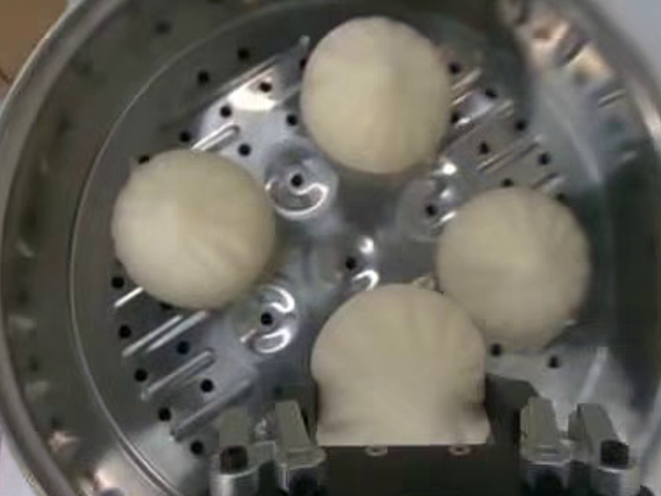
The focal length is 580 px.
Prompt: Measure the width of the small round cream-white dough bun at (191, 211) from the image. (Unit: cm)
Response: ~7.0cm

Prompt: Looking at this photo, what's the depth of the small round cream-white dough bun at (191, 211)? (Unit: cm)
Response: ~24.9cm

